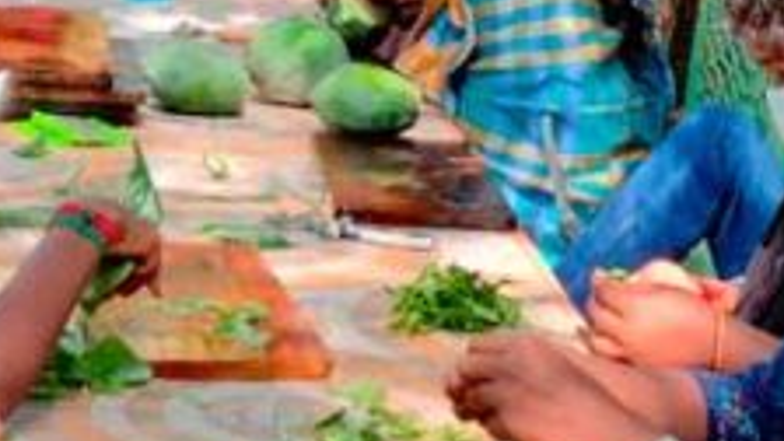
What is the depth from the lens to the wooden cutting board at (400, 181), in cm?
373.8
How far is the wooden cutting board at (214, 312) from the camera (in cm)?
292.6
